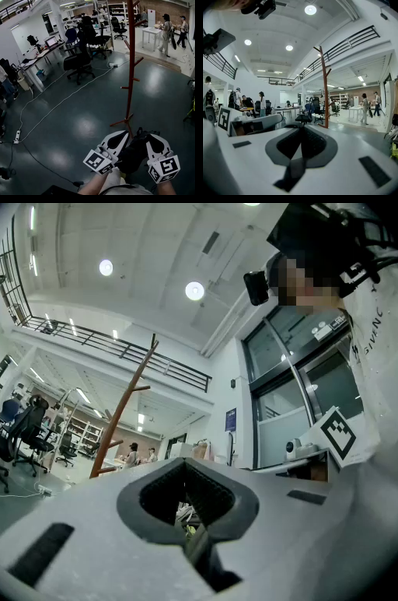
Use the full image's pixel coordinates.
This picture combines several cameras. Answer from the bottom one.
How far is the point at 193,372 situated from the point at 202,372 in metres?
0.36

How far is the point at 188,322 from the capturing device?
3.52 m

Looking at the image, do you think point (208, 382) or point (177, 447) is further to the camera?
point (208, 382)

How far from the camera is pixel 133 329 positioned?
10.622ft

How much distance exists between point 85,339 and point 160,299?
2.61m

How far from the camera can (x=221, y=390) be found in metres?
3.00

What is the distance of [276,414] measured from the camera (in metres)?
1.96

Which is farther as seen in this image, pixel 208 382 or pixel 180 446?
pixel 208 382

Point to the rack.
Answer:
(116, 415)

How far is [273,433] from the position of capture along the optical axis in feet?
5.98

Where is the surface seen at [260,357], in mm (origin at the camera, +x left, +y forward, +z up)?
(-1572, 2735, 1111)

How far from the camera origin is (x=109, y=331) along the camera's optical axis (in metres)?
2.77

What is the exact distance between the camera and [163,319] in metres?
3.38

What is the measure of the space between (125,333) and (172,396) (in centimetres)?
274.1

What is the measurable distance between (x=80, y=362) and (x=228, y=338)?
420.0cm

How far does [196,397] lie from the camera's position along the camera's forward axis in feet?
10.00

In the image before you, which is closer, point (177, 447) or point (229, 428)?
point (229, 428)

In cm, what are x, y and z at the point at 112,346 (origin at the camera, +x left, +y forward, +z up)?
(237.2, 255.9, 155.4)
